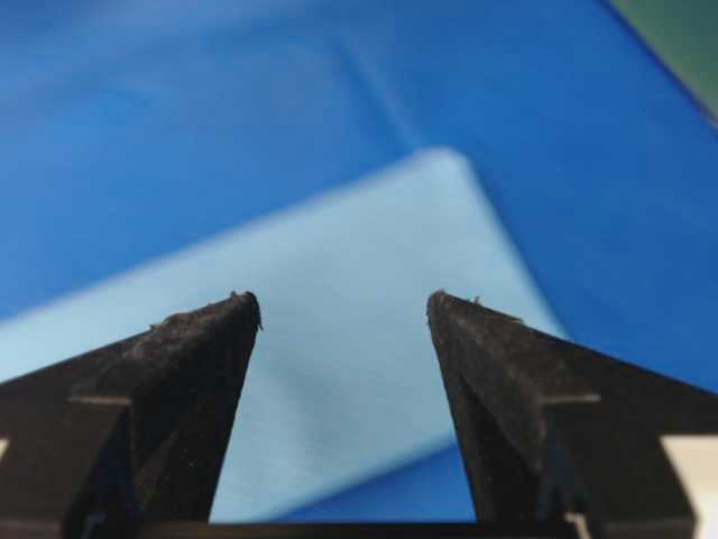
> What distance is there between the surface at (x=112, y=297) and the surface at (x=35, y=88) (millimetres)?
approx. 208 millimetres
> Which is further off, the surface at (x=112, y=297) or the surface at (x=35, y=88)?
the surface at (x=35, y=88)
> Can you tell how far the surface at (x=660, y=207) is from the camera (millimetres)?
approx. 367 millimetres
> How far back from the lens is the surface at (x=267, y=398) (millimetres)?
approx. 324 millimetres
> Kindly provide the distance between the surface at (x=267, y=398) and the surface at (x=364, y=71). Measure in millimetres.
approx. 226 millimetres
> From the viewpoint of this shot, is the surface at (x=288, y=504) under 750 millimetres away? Write 1 for yes and 0 for no.
1
> Compare the depth of the surface at (x=256, y=368) and the surface at (x=364, y=71); which is closer to the camera?
the surface at (x=256, y=368)
